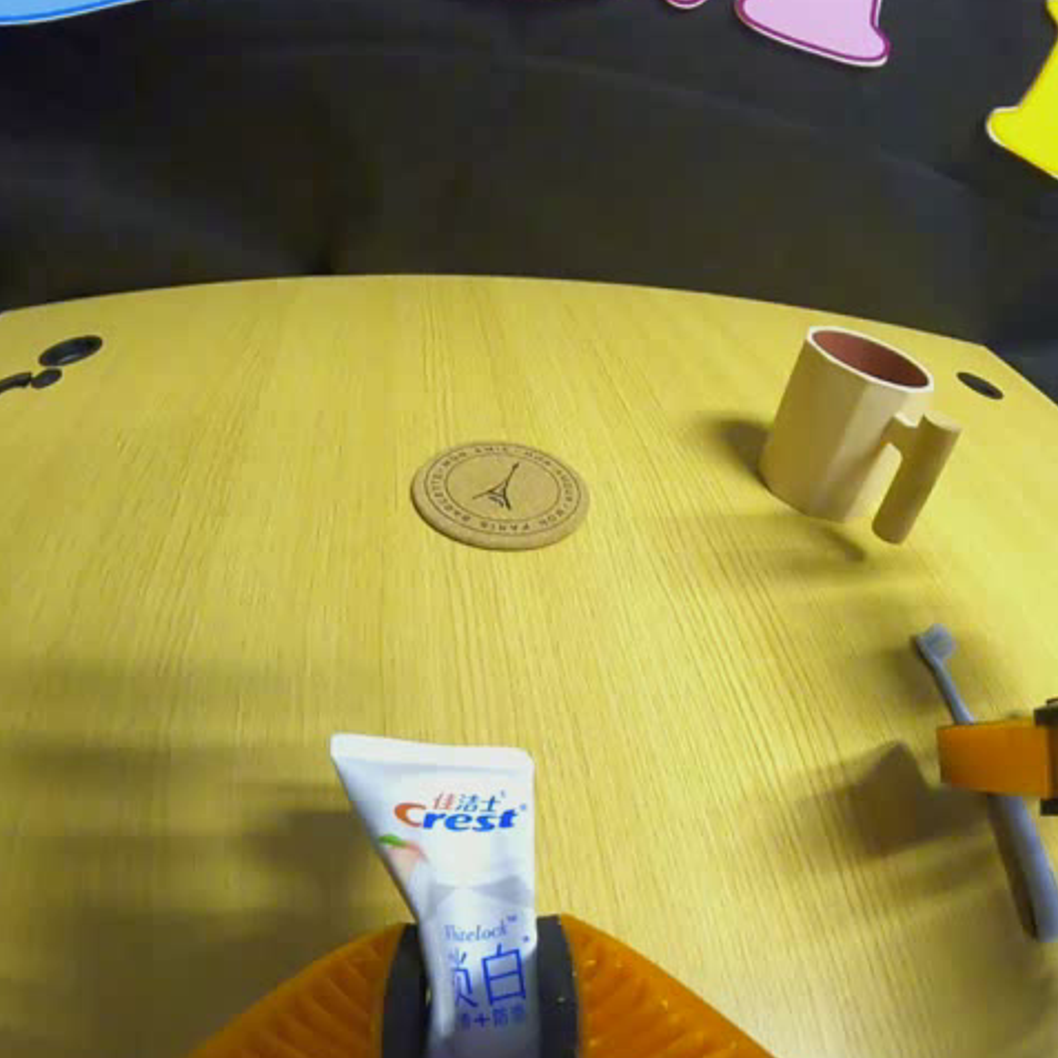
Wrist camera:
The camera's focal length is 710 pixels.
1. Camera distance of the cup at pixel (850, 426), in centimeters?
about 32.4 centimeters
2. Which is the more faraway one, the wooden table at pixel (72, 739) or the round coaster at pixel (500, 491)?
the round coaster
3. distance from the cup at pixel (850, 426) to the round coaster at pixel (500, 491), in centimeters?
about 19.2 centimeters
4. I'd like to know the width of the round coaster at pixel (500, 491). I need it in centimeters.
about 9.2 centimeters
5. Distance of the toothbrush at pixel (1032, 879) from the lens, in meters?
about 0.221 meters
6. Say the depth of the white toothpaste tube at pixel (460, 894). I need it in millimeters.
about 128 millimeters
